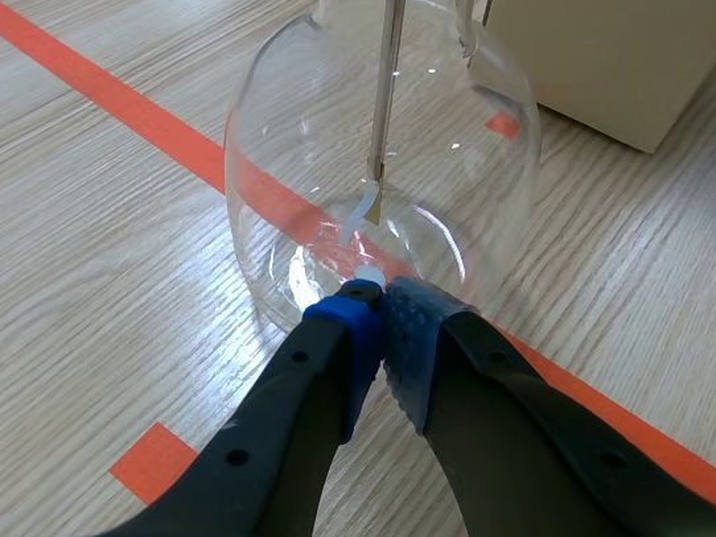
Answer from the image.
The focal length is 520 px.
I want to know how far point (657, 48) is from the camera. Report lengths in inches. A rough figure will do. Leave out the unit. 8
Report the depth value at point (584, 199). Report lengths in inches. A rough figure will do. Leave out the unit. 9
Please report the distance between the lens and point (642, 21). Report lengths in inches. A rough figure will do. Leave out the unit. 8
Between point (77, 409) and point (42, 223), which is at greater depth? point (42, 223)
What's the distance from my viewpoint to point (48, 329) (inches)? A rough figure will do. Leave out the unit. 7
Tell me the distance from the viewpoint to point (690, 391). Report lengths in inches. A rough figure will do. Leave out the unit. 7
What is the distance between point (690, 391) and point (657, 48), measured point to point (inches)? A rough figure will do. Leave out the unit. 5
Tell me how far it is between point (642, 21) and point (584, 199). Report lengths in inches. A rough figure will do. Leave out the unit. 3
